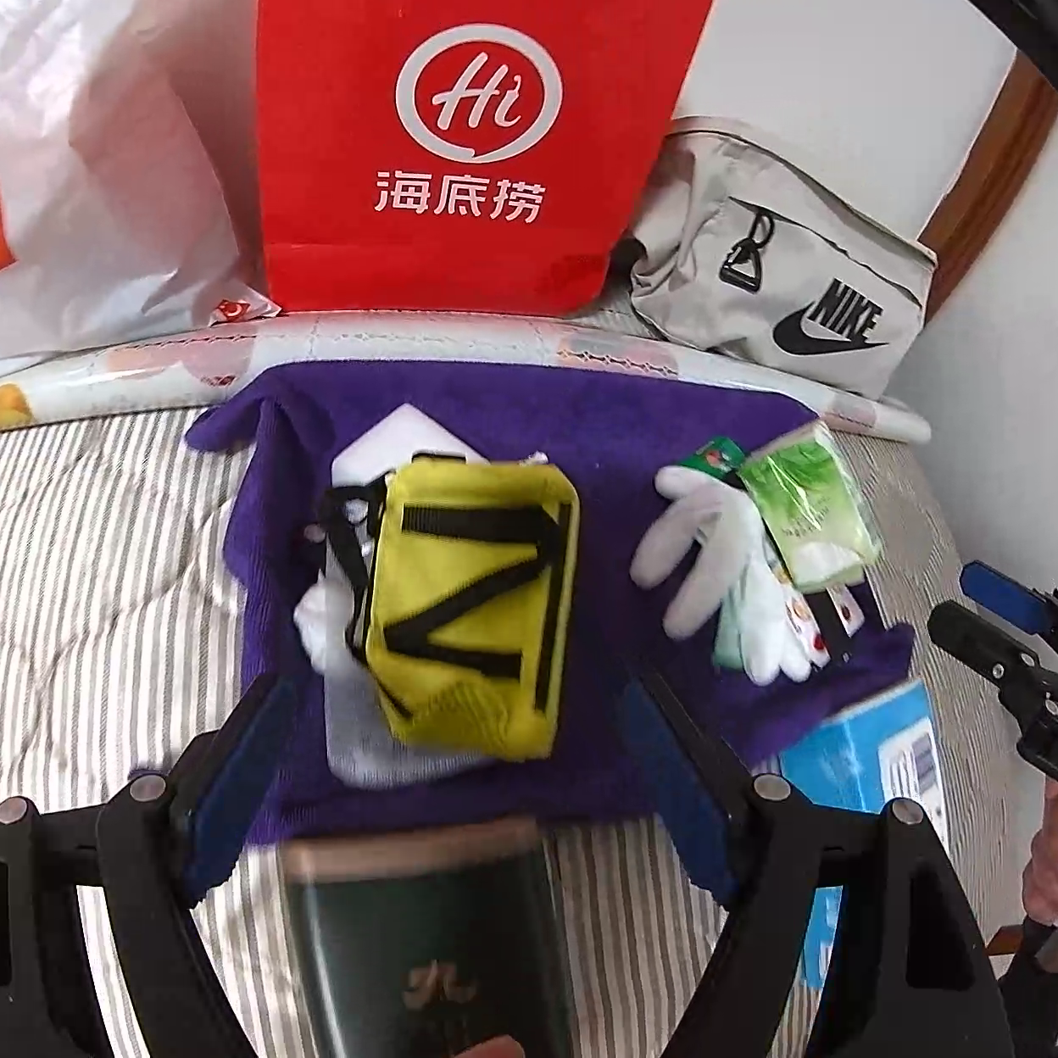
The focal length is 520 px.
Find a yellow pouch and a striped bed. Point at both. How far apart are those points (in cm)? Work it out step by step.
Yellow pouch: at (469, 609), depth ≈ 17.9 cm
Striped bed: at (44, 582), depth ≈ 19.8 cm
Offset in the image plane ≈ 21.0 cm
Depth offset = 19.8 - 17.9 = 1.9 cm
Total distance = √(offset in the image plane² + depth offset²) = √(21.0² + 1.9²) = 21.1 cm
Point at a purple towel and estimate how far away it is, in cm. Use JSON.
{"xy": [604, 414], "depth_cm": 28.3}
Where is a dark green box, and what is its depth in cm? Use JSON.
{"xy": [425, 949], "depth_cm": 11.5}
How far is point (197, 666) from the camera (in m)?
0.20
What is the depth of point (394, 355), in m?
0.25
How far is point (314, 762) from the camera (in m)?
0.16
